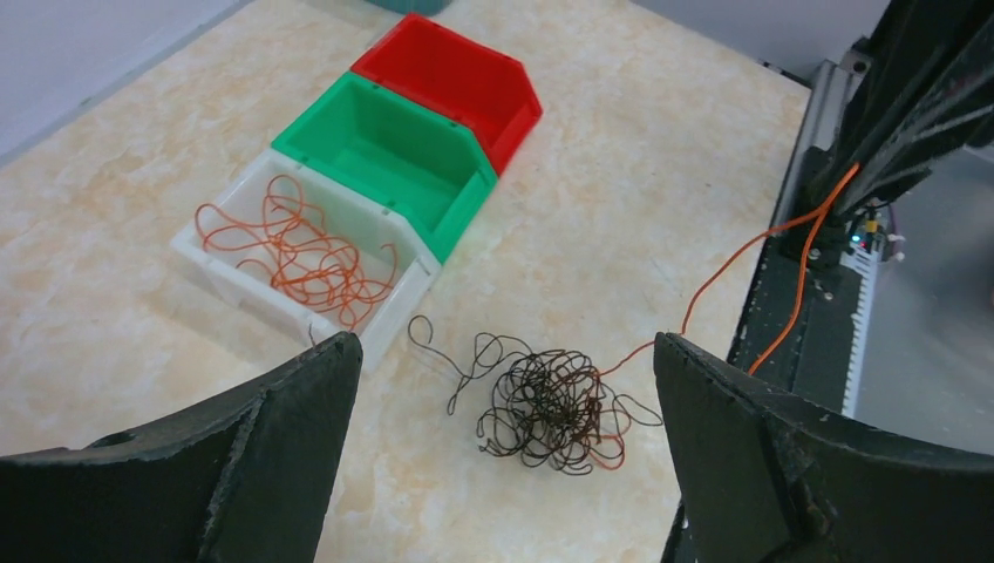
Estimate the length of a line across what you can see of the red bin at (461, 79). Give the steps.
Physical size ≈ 18.2 cm
Edges: (388, 33), (528, 131)
Apparent size = √((528 − 388)² + (131 − 33)²) = 171 px
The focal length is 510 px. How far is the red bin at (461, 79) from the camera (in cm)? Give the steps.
Distance = focal length × physical size / apparent size = 510 × 18.2 / 171 = 54.3 cm
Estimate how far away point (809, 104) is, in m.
0.727
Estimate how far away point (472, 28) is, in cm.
68.7
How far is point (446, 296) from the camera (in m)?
0.495
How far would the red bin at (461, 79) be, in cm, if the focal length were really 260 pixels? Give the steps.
Distance = focal length × physical size / apparent size = 260 × 18.2 / 171 = 27.7 cm
